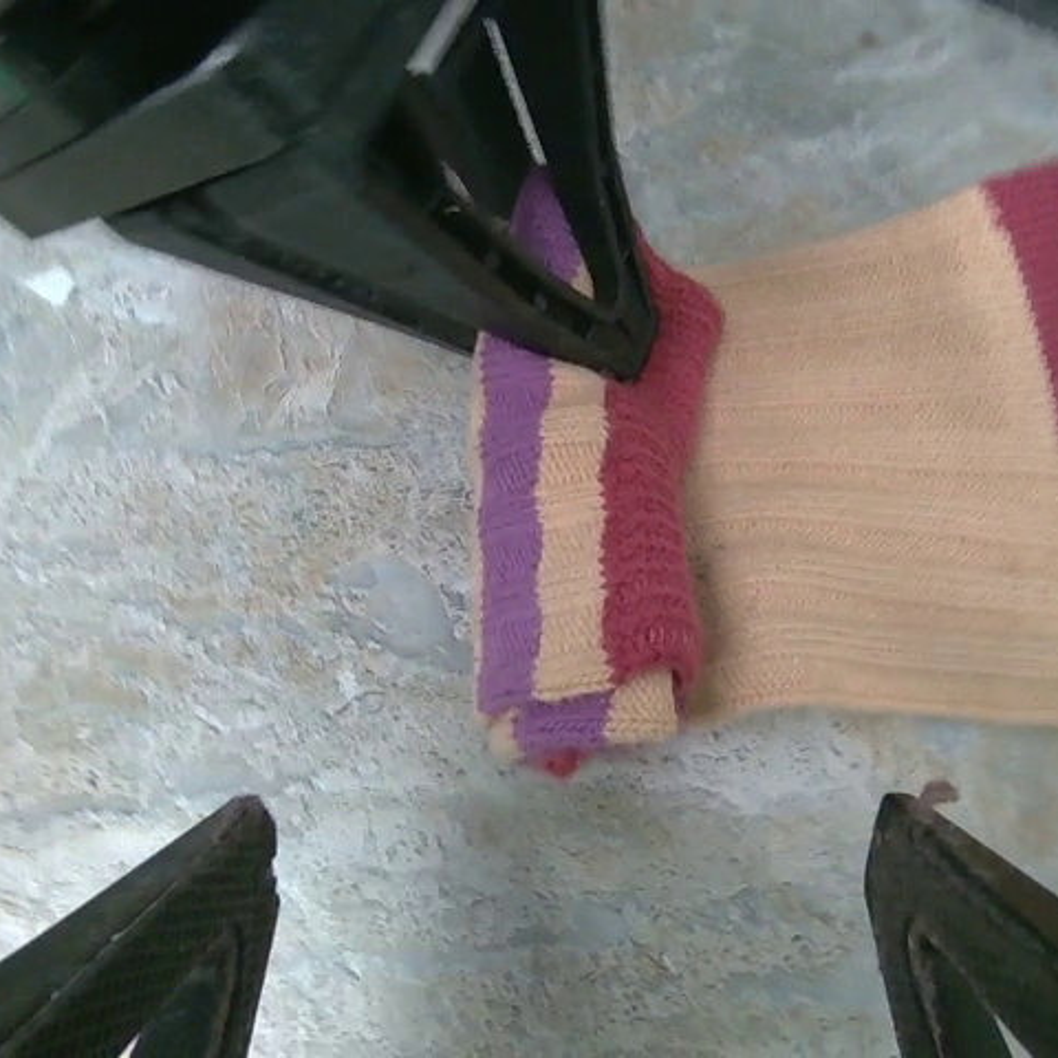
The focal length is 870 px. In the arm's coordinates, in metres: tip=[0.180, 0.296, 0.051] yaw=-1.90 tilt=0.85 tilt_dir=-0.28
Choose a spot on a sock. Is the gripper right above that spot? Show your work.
Sock: at (964, 505)
Going straight down, the gripper lands at: (588, 857)
Offset right in the image ≈ 0.067 m
Offset up in the image ≈ 0.057 m
Image right, in the arm's axes = (cos(yaw), sin(yaw)) = (cos(-1.90), sin(-1.90)) = (-0.323, -0.946)
Image up, in the arm's axes = (-sin(yaw), cos(yaw)) = (0.946, -0.323)
Move = offset right × image right + offset up × image up = 0.067 × (-0.323, -0.946) + 0.057 × (0.946, -0.323) = (0.032, -0.082) m
New position = tip + move = (0.180, 0.296) + (0.032, -0.082) = (0.212, 0.214) m
Length of the move = √(0.032² + (-0.082)²) = 0.088 m
Lined up (within 0.02 m)? 0.088 ≥ 0.02, so no
